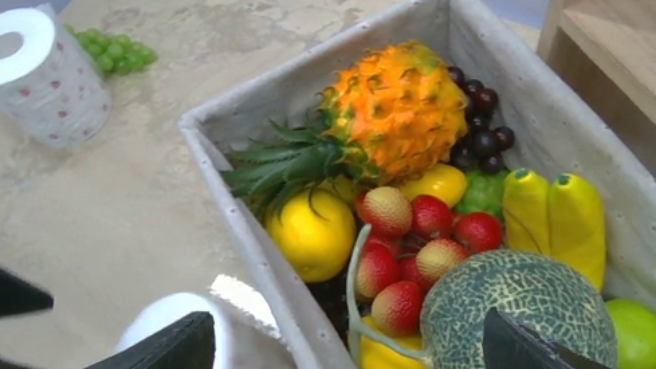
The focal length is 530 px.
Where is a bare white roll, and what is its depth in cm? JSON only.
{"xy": [20, 55], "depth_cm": 54.3}
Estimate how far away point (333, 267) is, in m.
0.436
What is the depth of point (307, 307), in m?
0.360
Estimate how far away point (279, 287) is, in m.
0.337
